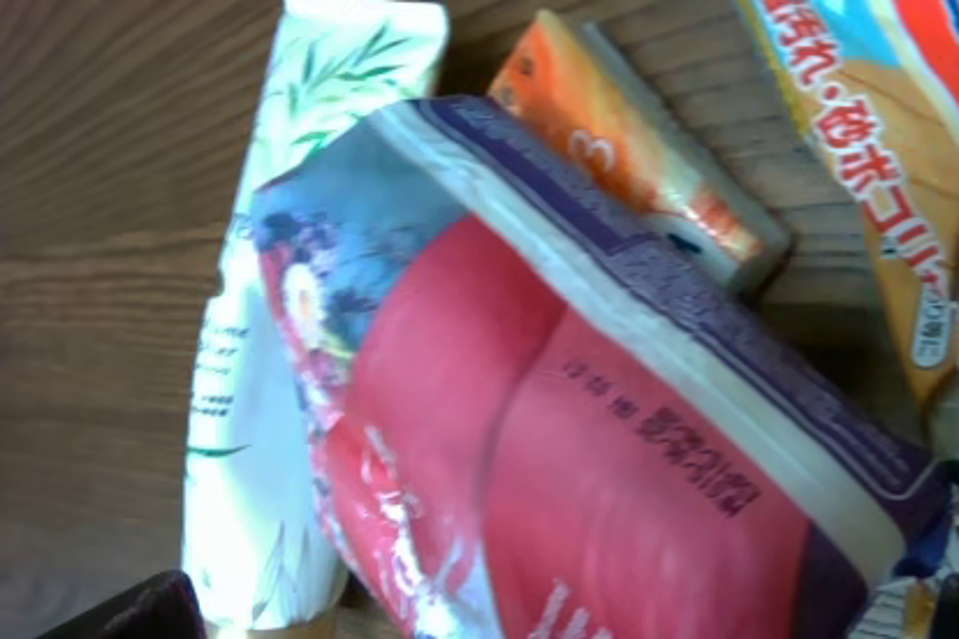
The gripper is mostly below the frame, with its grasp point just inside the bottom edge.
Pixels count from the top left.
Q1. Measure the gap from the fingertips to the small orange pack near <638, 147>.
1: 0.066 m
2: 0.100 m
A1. 2: 0.100 m

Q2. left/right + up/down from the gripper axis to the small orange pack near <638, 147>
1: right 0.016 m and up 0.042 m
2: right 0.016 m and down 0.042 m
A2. 1: right 0.016 m and up 0.042 m

